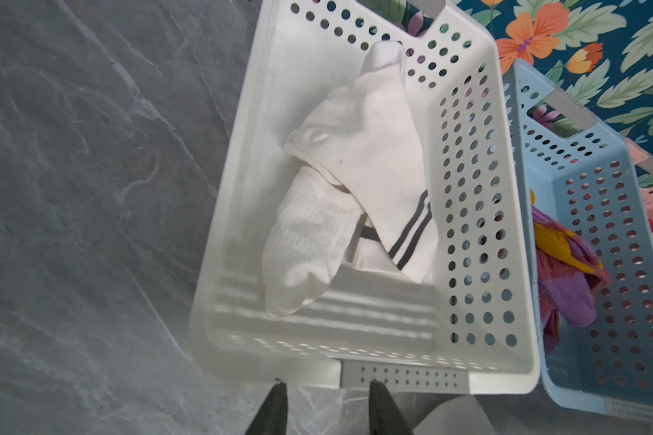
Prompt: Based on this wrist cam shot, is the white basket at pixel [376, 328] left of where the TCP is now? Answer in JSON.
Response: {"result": false}

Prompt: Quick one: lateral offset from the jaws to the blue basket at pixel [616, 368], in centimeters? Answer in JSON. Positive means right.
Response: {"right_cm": 30.4}

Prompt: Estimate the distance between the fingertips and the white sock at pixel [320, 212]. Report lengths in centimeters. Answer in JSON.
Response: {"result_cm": 12.3}

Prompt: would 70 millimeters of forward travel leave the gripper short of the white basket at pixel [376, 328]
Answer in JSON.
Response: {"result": true}

